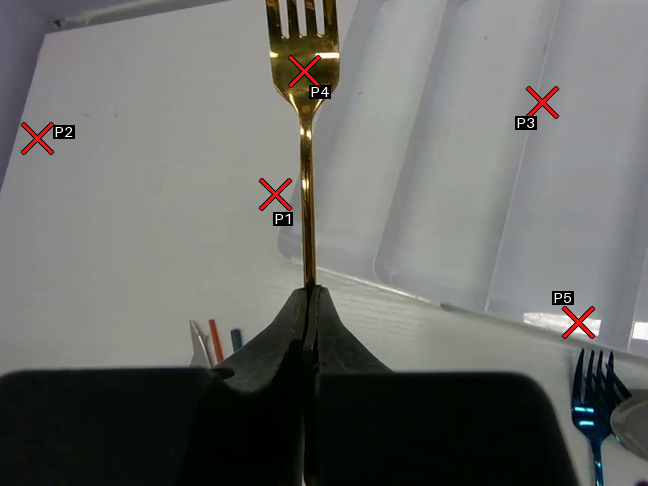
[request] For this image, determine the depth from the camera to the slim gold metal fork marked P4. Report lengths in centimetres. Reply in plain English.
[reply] The camera is 13.4 cm from the slim gold metal fork marked P4.
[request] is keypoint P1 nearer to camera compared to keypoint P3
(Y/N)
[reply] N
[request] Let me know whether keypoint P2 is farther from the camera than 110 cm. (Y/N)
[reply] N
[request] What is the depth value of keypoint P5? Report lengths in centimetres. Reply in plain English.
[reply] It's roughly 26.7 cm from the lens.
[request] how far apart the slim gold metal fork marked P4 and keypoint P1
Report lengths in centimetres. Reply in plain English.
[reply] roughly 24.8 cm
